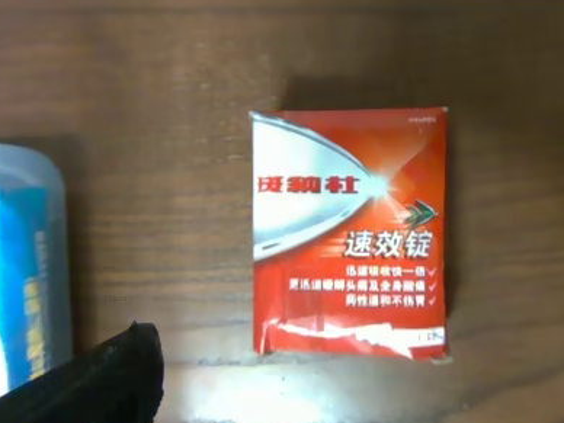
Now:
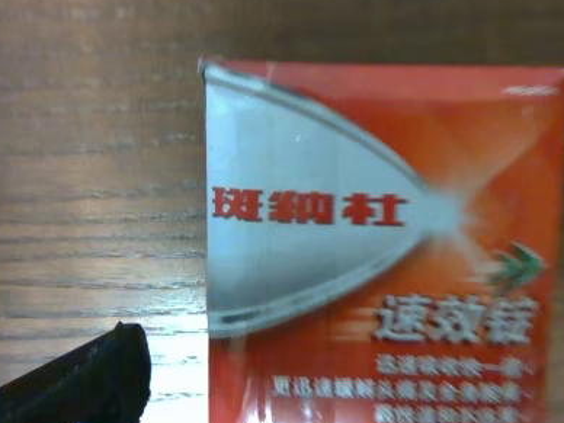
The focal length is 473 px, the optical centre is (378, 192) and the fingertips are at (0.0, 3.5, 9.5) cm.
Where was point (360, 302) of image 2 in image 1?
[335, 235]
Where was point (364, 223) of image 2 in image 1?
[336, 191]
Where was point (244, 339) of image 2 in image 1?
[273, 258]
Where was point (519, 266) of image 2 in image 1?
[420, 213]
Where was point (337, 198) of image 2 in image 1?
[322, 179]
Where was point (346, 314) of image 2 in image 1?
[328, 242]
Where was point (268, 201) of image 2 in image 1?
[286, 181]
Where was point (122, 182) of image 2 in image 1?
[201, 185]
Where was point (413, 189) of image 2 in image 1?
[362, 173]
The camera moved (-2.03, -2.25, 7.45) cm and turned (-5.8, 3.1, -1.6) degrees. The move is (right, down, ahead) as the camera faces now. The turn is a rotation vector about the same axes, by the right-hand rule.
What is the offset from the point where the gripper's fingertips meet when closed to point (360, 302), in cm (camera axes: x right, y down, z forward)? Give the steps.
Same point in image 1: (335, 235)
Lens distortion: small
Corrected for the turn = (335, 235) rotated by (5.8, -3.1, 1.6) degrees = (309, 186)
Disparity in y = 186 − 302 = -116 px
Pixels from centre = 186 − 192 = -6 px
Depth = (focal length × move down − pixels from centre × move ahead) ÷ disparity = (473 × (-2.25) − (-6) × 7.45) ÷ (-116) = (-1064.25 − (-44.7)) ÷ (-116) = -1019.55 ÷ (-116) = 8.8 cm
Right of the camera = (x − centre x) × depth ÷ focal length = (360 − 378) × 8.8 ÷ 473 = -0.3 cm
Down from the camera = (y − centre y) × depth ÷ focal length = (302 − 192) × 8.8 ÷ 473 = 2.0 cm
From the fingertips = (right, down, depth) − fingertips = (-0.3, 2.0, 8.8) − (0.0, 3.5, 9.5) = (-0.3, -1.5, -0.7) cm
Would the fingertips close on that exact spot? maybe
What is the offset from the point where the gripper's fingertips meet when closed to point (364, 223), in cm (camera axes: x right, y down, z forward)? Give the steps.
Same point in image 1: (336, 191)
Lens distortion: small
Corrected for the turn = (336, 191) rotated by (5.8, -3.1, 1.6) degrees = (310, 141)
Disparity in y = 141 − 223 = -82 px
Pixels from centre = 141 − 192 = -51 px
Depth = (focal length × move down − pixels from centre × move ahead) ÷ disparity = (473 × (-2.25) − (-51) × 7.45) ÷ (-82) = (-1064.25 − (-379.95)) ÷ (-82) = -684.3 ÷ (-82) = 8.3 cm
Right of the camera = (x − centre x) × depth ÷ focal length = (364 − 378) × 8.3 ÷ 473 = -0.2 cm
Down from the camera = (y − centre y) × depth ÷ focal length = (223 − 192) × 8.3 ÷ 473 = 0.5 cm
From the fingertips = (right, down, depth) − fingertips = (-0.2, 0.5, 8.3) − (0.0, 3.5, 9.5) = (-0.2, -3.0, -1.2) cm
Would the fingertips close on that exact spot? no
